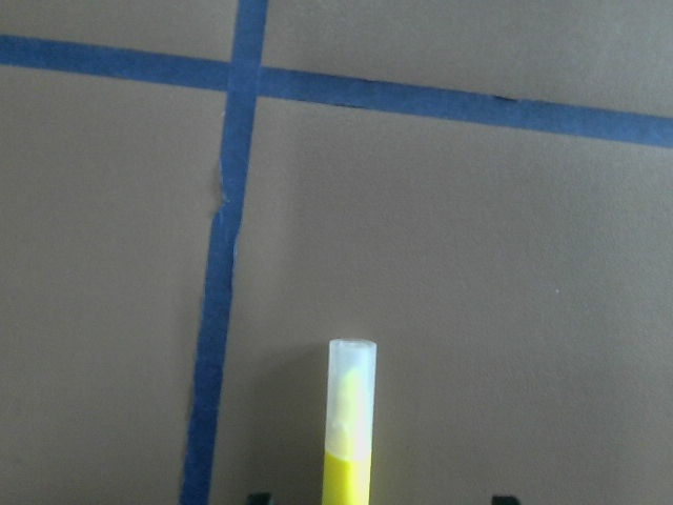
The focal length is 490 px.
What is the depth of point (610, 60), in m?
0.17
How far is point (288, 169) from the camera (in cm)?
16.7
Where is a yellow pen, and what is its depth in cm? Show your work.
Position in the image: (347, 443)
Endpoints: (326, 421), (372, 423)
Size in the image = sqrt((372 - 326)^2 + (423 - 421)^2) = 46 px
True size ≈ 1.5 cm
Depth = focal length * true size / size in the image = 490 * 1.5 / 46 = 16.0 cm
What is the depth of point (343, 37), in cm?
16.6
